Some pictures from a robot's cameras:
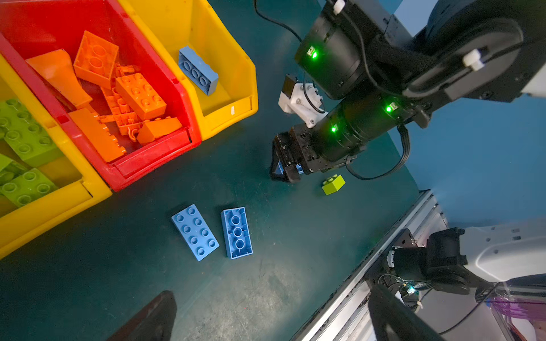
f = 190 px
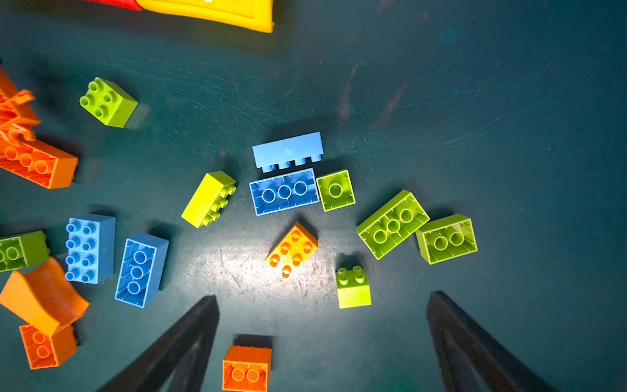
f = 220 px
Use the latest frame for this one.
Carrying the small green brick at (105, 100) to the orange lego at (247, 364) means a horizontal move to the right in the frame.
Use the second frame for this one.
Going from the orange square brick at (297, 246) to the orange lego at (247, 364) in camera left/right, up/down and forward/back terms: 2 inches left, 5 inches down and 0 inches forward.
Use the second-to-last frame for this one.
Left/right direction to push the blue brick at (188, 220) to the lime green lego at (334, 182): right.
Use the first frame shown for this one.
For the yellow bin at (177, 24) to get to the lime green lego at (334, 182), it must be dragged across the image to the right.
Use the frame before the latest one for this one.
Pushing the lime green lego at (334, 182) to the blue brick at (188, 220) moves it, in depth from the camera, closer
